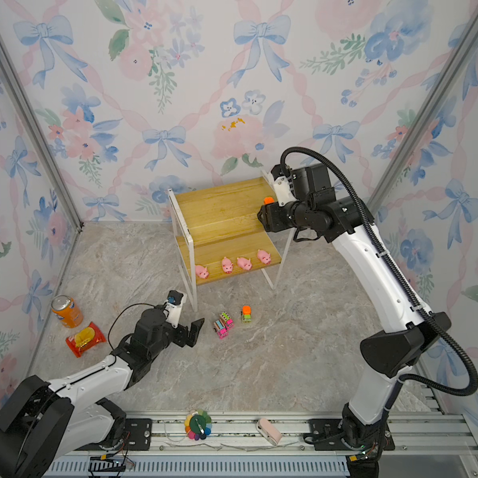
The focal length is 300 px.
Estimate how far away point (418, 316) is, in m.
0.460
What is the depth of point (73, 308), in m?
0.879
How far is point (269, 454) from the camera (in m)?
0.735
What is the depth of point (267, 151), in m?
1.017
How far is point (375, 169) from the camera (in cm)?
105.4
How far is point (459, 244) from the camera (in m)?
0.788
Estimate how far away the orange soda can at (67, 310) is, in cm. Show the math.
Real size: about 11.6 cm
Edges: (54, 296), (80, 323)
Size in the image = sqrt((80 - 54)^2 + (323 - 296)^2) = 37 px
Depth = focal length * real size / size in the image = 300 * 11.6 / 37 = 94.1 cm
